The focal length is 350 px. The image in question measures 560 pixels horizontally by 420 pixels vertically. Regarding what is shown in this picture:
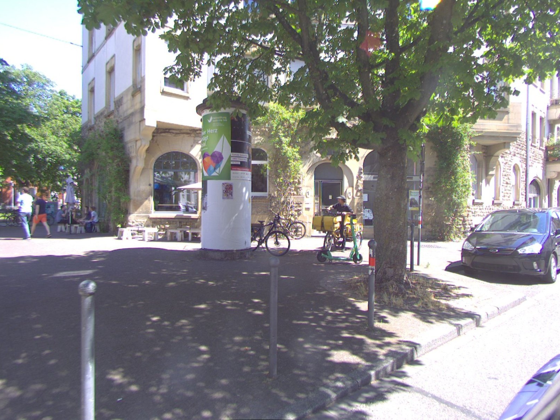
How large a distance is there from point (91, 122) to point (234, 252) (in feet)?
48.5

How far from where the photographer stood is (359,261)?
8.65m

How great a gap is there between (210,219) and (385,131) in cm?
493

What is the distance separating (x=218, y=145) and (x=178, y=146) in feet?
18.8

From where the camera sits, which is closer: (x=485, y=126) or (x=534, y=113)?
(x=485, y=126)

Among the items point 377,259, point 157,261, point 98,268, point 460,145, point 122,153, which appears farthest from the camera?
point 460,145

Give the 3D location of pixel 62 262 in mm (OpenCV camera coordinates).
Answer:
(-4860, 1126, 7521)

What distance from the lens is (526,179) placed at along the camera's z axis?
2089 centimetres

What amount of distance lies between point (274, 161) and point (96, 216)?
29.9 ft

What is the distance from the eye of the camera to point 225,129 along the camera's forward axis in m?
8.75

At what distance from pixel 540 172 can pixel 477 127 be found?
10643mm

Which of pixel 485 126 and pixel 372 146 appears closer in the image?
pixel 372 146

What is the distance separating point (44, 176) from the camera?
120 ft

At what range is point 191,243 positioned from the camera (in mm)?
11637

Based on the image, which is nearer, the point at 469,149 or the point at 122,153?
the point at 122,153

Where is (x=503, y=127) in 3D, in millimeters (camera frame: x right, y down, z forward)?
(9733, -3464, 15673)

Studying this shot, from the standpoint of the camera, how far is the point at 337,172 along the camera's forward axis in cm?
1508

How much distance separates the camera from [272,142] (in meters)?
14.1

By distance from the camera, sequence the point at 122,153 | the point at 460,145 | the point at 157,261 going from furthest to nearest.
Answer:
the point at 460,145 → the point at 122,153 → the point at 157,261

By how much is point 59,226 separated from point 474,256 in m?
17.4

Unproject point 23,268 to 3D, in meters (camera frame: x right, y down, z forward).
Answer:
(-5.14, 1.13, 6.70)

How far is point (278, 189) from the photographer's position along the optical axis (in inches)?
565

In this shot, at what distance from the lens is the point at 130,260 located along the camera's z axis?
8.22 meters
